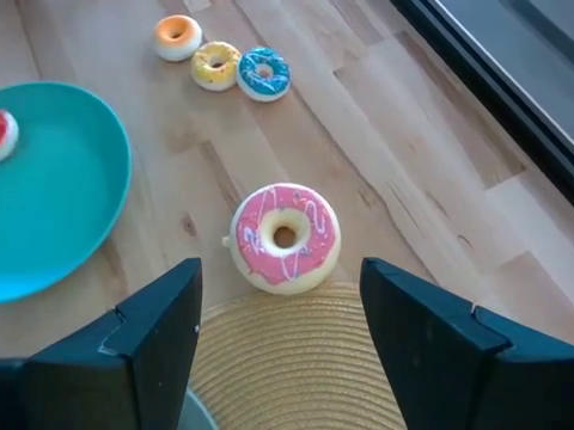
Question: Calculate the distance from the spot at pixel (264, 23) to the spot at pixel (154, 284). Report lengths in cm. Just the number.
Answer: 37.7

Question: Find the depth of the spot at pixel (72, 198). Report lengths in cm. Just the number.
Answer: 31.6

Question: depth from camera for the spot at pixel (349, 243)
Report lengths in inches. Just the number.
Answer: 12.2

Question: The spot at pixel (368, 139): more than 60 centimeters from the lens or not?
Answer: no

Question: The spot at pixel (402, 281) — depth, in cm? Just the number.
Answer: 9.2

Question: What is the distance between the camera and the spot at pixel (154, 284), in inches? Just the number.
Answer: 3.3

